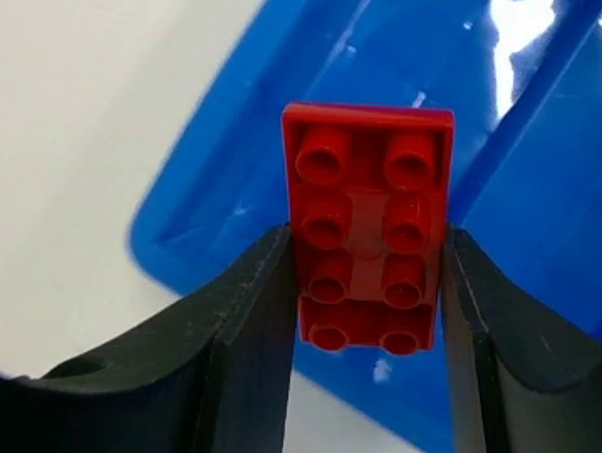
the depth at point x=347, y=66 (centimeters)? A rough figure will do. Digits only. 28
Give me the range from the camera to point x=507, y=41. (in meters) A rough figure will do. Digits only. 0.26
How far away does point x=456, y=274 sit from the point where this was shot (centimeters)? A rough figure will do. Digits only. 11
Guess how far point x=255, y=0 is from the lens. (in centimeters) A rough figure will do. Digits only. 28
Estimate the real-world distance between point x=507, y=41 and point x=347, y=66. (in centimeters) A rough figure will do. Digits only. 7
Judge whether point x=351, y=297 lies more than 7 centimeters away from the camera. Yes
